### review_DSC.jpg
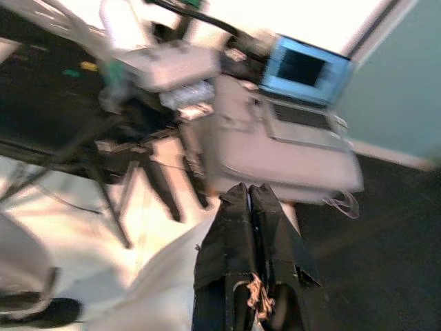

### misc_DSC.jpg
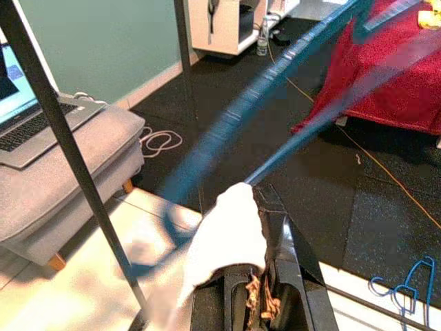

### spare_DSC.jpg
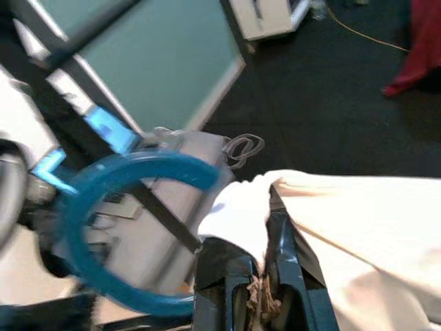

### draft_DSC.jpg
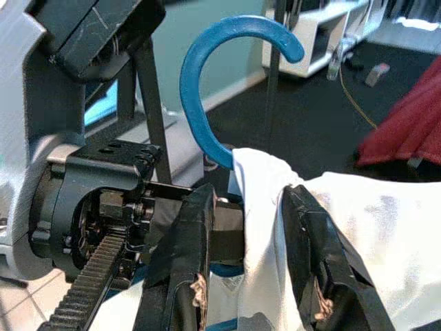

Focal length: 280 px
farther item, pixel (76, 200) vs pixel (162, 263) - pixel (76, 200)
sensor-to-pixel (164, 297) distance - 2.5 inches
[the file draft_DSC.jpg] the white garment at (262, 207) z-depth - 4.2 inches
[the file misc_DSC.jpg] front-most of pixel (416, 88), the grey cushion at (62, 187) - the grey cushion at (62, 187)
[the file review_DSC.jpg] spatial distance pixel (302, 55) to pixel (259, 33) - 6.9 inches
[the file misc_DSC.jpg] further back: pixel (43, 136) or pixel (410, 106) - pixel (410, 106)
